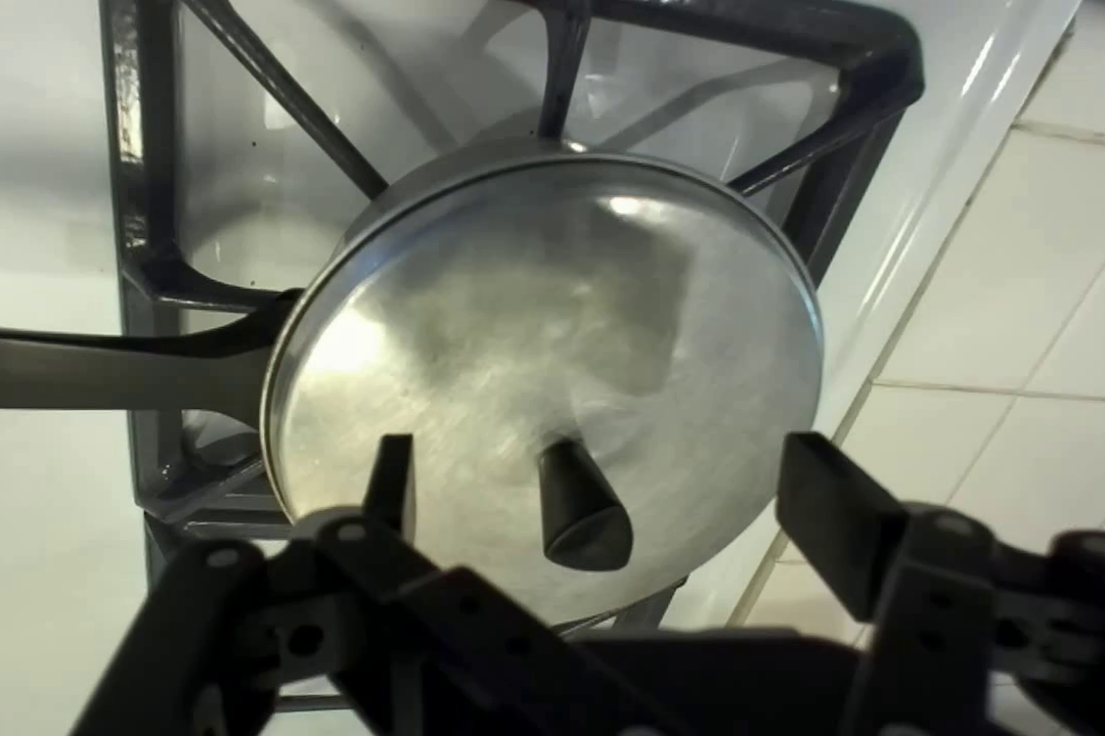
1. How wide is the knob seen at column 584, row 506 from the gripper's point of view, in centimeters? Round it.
2 centimeters.
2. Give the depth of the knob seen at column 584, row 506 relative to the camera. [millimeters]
183 millimeters.
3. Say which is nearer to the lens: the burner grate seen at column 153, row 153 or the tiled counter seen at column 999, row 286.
The burner grate.
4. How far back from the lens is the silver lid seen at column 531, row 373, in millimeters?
193 millimeters.
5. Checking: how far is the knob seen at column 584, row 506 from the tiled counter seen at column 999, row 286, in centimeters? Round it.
26 centimeters.
